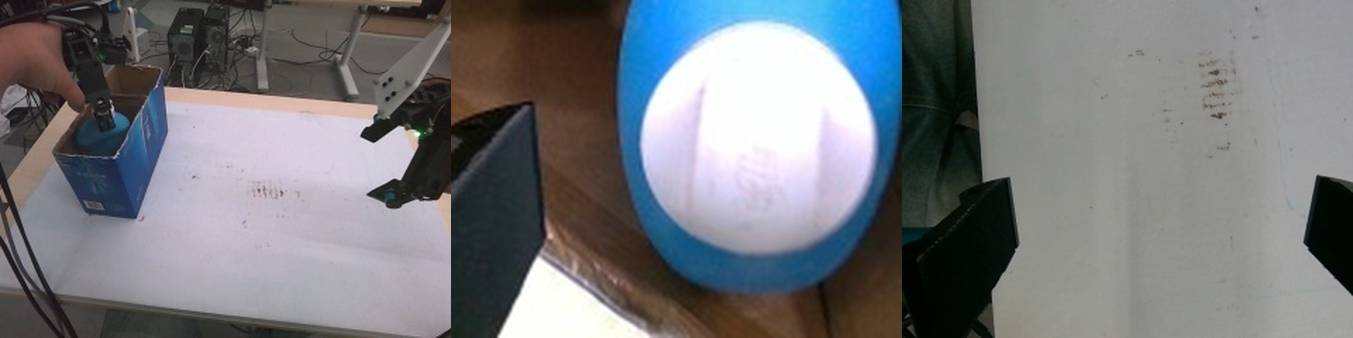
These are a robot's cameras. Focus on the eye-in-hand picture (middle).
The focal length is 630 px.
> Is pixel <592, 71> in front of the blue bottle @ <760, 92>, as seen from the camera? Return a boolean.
false
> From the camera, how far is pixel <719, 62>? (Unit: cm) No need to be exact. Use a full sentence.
The distance from the camera to pixel <719, 62> is 10 centimetres.
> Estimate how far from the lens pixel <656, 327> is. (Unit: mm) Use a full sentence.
Pixel <656, 327> lies at roughly 140 millimetres from the camera.
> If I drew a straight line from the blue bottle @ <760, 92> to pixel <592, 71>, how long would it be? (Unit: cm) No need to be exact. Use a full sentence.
Going straight from the blue bottle @ <760, 92> to pixel <592, 71> covers 13 centimetres.
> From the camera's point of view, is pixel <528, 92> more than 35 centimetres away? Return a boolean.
false
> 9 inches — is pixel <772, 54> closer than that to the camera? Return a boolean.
true
